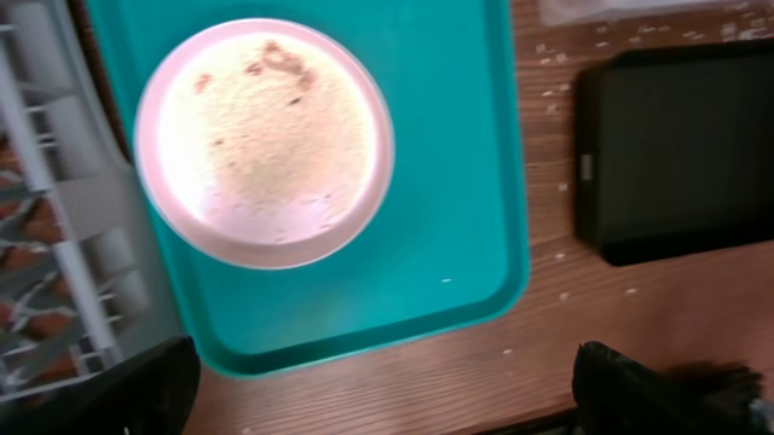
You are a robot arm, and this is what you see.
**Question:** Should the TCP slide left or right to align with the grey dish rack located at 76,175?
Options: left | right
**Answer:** left

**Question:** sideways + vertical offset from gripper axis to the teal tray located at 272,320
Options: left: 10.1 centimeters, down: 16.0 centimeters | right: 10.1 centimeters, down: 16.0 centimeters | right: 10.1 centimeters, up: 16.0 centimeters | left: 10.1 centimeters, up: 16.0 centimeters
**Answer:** left: 10.1 centimeters, down: 16.0 centimeters

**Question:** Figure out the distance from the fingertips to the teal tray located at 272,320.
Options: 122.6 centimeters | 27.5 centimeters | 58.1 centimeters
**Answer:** 27.5 centimeters

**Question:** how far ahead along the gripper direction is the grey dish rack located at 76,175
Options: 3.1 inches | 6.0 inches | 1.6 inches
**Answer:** 6.0 inches

